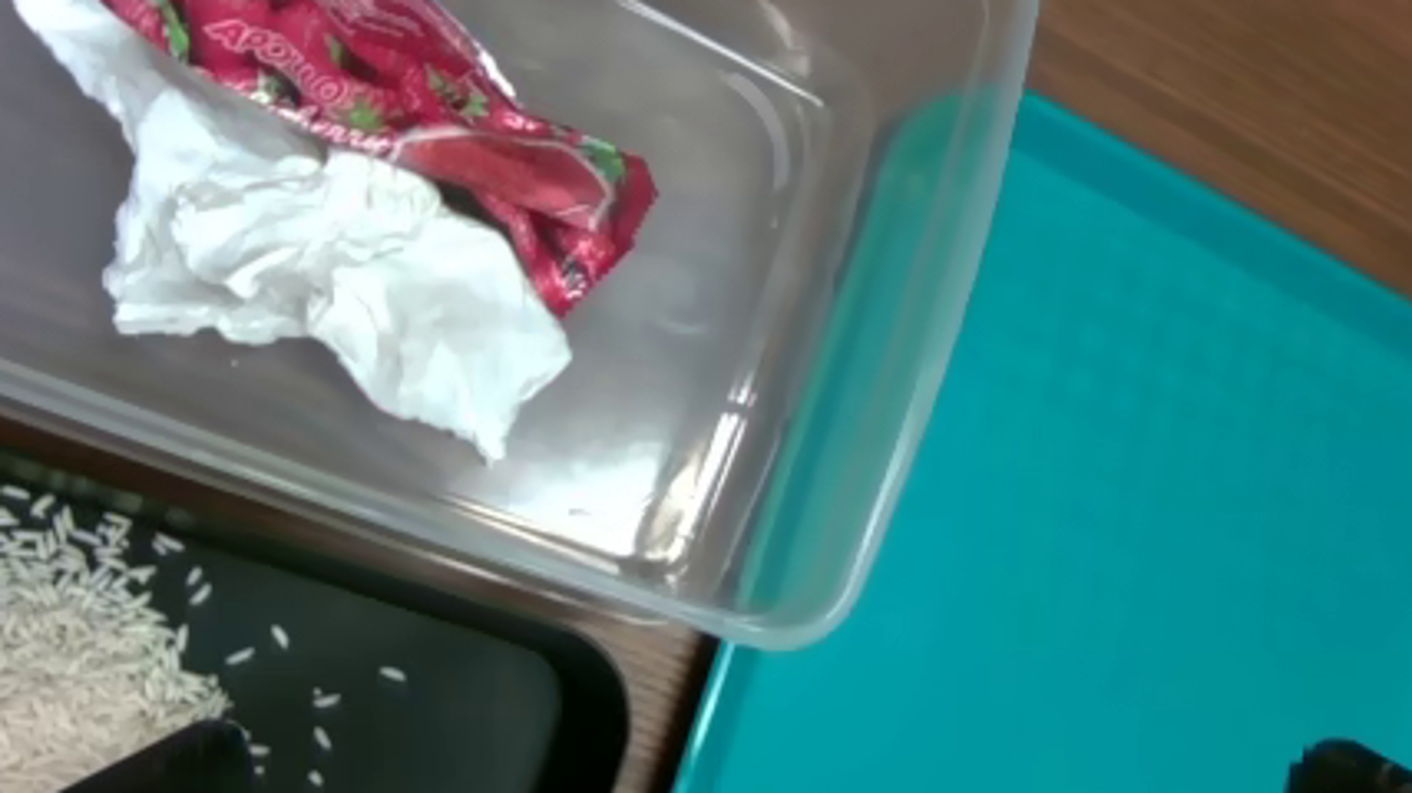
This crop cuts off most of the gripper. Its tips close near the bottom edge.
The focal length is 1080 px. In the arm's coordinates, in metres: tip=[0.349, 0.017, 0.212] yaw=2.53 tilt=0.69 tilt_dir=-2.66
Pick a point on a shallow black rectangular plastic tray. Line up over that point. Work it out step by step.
Shallow black rectangular plastic tray: at (467, 768)
Where the gripper would land: (486, 628)
Offset right in the picture ≈ -0.003 m
Offset up in the picture ≈ -0.038 m
Picture right, in the arm's axes = (cos(yaw), sin(yaw)) = (cos(2.53), sin(2.53)) = (-0.819, 0.574)
Picture up, in the arm's axes = (-sin(yaw), cos(yaw)) = (-0.574, -0.819)
Move = offset right * picture right + offset up * picture up = -0.003 * (-0.819, 0.574) + (-0.038) * (-0.574, -0.819) = (0.024, 0.029) m
Target = tip + move = (0.349, 0.017) + (0.024, 0.029) = (0.373, 0.046) m
Length of the move = sqrt(0.024^2 + 0.029^2) = 0.038 m
Lined up before the move (within 0.02 m)? 0.038 >= 0.02, so no
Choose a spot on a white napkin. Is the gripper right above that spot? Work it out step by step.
White napkin: at (286, 239)
Where the gripper would land: (486, 628)
Offset right in the picture ≈ -0.056 m
Offset up in the picture ≈ 0.094 m
Picture right, in the arm's axes = (cos(yaw), sin(yaw)) = (cos(2.53), sin(2.53)) = (-0.819, 0.574)
Picture up, in the arm's axes = (-sin(yaw), cos(yaw)) = (-0.574, -0.819)
Move = offset right * picture right + offset up * picture up = -0.056 * (-0.819, 0.574) + 0.094 * (-0.574, -0.819) = (-0.008, -0.109) m
Target = tip + move = (0.349, 0.017) + (-0.008, -0.109) = (0.341, -0.092) m
Length of the move = sqrt((-0.008)^2 + (-0.109)^2) = 0.109 m
Lined up (within 0.02 m)? 0.109 >= 0.02, so no
